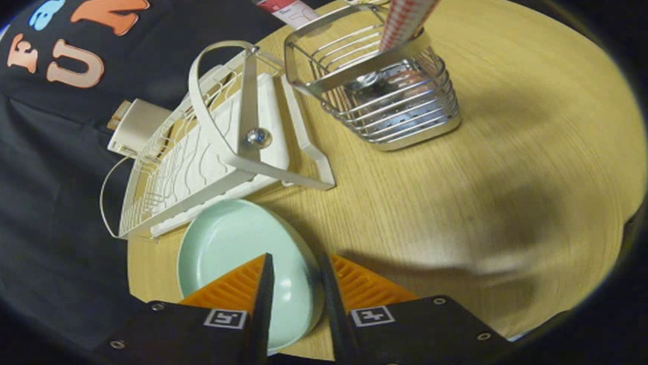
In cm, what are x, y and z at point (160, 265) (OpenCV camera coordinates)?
(-27.9, 17.4, 33.6)

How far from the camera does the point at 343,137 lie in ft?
0.68

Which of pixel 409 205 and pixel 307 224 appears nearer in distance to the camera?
pixel 409 205

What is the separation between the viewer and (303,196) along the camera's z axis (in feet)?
0.70

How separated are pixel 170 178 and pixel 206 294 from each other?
1.310ft

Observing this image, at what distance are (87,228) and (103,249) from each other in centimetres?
12.5

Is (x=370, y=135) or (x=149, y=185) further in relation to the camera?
(x=149, y=185)

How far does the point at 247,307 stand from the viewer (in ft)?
0.28

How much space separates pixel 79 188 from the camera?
25.25 inches

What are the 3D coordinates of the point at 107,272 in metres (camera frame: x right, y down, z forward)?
(-0.870, 0.451, 0.646)

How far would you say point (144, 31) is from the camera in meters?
0.41

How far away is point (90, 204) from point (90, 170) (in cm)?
17.2

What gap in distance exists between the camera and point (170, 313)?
0.210ft

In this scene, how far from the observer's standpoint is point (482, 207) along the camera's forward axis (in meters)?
0.13

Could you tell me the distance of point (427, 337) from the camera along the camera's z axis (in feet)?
0.18

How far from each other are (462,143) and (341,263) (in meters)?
0.12

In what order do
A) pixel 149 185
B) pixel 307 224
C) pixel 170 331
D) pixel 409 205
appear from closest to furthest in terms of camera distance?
pixel 170 331, pixel 409 205, pixel 307 224, pixel 149 185

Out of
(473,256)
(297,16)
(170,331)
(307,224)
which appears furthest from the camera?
(297,16)

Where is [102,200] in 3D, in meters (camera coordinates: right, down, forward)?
(-0.935, 0.099, 0.730)

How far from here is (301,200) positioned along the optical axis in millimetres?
211

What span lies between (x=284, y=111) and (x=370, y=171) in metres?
0.15

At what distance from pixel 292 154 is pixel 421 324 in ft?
0.67

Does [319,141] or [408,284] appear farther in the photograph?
[319,141]
